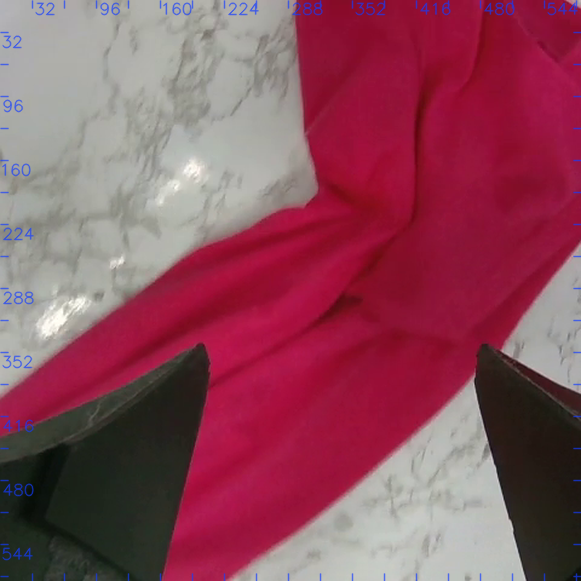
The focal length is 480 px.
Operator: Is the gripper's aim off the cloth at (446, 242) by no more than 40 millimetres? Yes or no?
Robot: No.
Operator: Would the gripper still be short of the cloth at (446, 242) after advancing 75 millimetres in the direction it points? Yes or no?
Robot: Yes.
